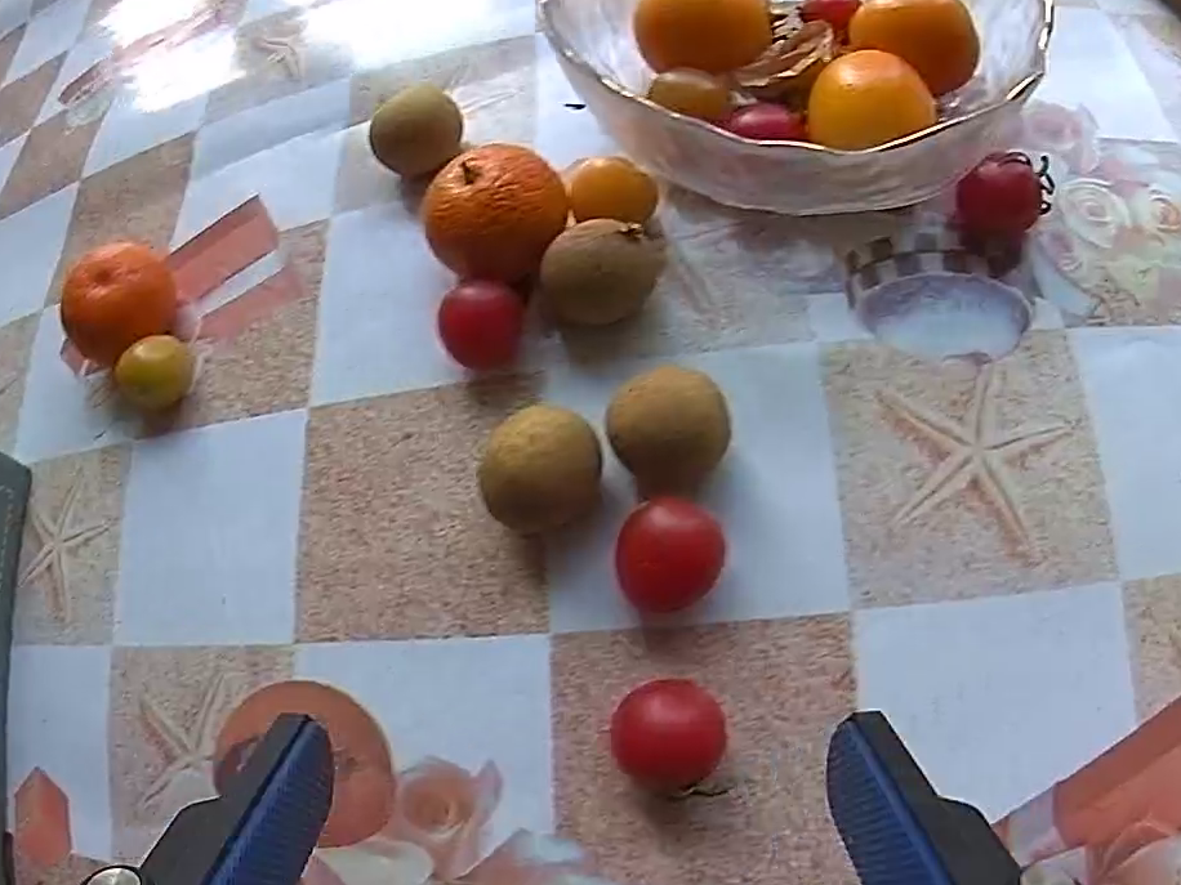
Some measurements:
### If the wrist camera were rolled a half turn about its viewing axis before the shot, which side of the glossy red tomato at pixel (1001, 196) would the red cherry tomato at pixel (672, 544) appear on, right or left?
right

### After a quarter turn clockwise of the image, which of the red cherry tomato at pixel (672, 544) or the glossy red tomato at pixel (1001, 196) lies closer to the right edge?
the glossy red tomato

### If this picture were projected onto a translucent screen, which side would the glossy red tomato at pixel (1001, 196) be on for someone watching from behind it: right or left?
left

